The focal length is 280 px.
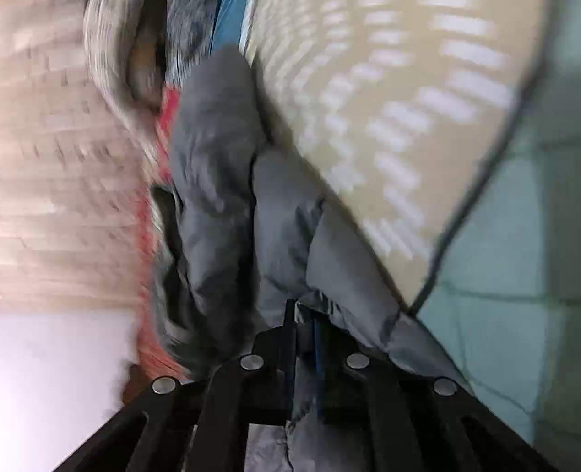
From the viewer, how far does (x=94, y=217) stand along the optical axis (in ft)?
3.969

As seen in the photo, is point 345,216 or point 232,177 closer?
point 345,216

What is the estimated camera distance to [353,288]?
89 mm

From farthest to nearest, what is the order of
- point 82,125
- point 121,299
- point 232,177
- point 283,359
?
1. point 121,299
2. point 82,125
3. point 232,177
4. point 283,359

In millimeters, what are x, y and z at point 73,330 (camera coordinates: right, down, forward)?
(-1421, 612, 1349)

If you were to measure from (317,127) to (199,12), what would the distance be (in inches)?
21.30

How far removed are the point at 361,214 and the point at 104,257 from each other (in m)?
1.676

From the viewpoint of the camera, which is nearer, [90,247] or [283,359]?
[283,359]

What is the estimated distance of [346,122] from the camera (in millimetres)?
100

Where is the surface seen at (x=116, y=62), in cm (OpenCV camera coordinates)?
(-40.2, -38.8, 45.5)

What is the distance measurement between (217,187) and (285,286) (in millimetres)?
58

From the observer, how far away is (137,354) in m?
1.322

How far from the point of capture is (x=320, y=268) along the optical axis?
0.103 meters

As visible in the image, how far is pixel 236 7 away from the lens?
0.959ft

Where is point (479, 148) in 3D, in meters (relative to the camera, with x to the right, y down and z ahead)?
(0.041, -0.019, 0.049)

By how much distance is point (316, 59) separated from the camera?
116 mm

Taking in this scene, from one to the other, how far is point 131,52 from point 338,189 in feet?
2.193

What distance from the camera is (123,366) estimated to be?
132.2 cm

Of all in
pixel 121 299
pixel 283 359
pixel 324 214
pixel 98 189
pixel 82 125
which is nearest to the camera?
pixel 283 359

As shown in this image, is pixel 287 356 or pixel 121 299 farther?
pixel 121 299

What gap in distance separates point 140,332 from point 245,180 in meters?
1.505

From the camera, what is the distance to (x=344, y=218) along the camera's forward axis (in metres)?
0.109

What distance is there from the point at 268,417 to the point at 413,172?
3.10 inches
